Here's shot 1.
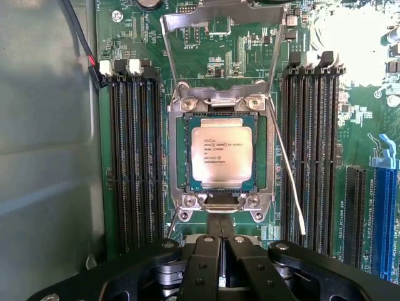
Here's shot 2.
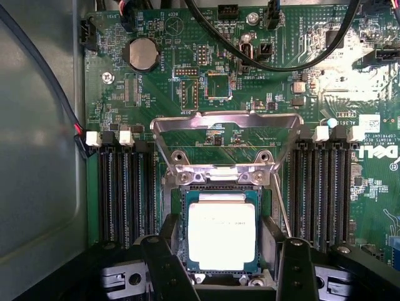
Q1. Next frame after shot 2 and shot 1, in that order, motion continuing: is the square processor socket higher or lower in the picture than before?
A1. Higher.

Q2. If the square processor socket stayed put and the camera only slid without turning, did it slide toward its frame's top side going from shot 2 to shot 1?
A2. No.

